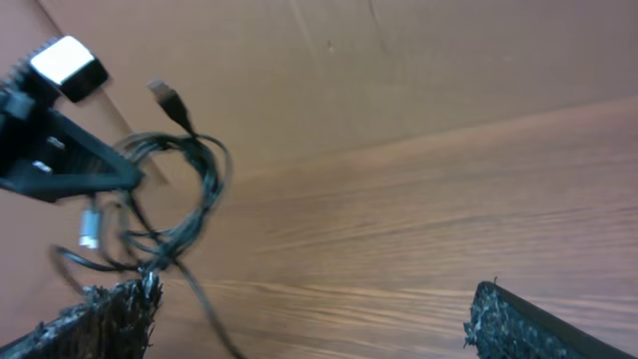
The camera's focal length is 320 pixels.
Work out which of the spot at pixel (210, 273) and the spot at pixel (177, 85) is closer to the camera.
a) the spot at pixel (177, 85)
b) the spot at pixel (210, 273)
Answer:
b) the spot at pixel (210, 273)
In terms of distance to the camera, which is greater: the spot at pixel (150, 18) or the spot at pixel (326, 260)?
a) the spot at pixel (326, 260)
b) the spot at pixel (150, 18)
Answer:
b) the spot at pixel (150, 18)
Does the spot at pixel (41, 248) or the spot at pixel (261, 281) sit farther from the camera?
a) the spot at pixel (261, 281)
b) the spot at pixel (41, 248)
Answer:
b) the spot at pixel (41, 248)
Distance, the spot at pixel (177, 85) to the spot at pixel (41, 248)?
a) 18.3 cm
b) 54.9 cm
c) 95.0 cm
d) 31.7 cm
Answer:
b) 54.9 cm
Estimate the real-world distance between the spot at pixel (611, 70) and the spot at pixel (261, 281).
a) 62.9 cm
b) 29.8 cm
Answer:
a) 62.9 cm
